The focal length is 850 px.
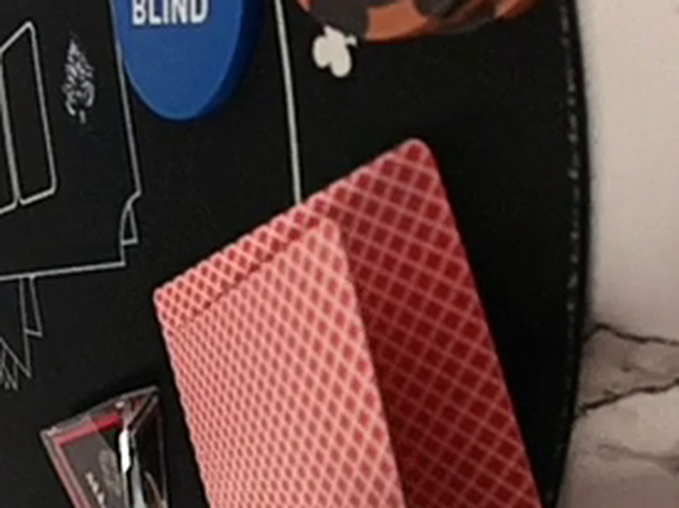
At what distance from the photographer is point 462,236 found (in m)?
0.105

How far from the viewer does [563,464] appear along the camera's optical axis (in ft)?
0.329

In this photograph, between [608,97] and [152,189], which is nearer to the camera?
[608,97]

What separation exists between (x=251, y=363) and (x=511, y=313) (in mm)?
47

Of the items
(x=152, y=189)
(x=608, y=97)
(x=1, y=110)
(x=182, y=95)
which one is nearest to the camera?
(x=608, y=97)

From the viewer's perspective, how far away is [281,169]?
0.439 feet

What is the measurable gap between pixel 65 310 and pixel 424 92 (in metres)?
0.145

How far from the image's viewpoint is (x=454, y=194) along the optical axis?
0.106 metres

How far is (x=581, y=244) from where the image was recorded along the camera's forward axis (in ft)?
0.305

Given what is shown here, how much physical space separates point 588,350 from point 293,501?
0.180ft

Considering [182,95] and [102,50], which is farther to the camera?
[102,50]

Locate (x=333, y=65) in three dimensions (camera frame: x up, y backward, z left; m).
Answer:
(0.027, -0.119, 0.001)

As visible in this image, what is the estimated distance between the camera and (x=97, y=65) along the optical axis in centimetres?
18.0

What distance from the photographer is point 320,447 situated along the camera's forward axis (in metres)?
0.117

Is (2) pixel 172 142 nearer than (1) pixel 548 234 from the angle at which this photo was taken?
No

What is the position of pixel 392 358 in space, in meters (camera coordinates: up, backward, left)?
(-0.014, -0.117, -0.007)

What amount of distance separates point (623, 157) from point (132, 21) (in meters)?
0.103

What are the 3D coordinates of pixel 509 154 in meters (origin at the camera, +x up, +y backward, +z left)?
(0.011, -0.097, -0.020)

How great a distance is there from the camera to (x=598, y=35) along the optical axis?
8.7 centimetres

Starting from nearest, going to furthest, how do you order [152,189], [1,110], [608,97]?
[608,97] < [152,189] < [1,110]

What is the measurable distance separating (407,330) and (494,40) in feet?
0.132

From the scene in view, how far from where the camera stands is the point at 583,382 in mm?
97

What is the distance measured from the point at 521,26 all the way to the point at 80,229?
14.0 cm
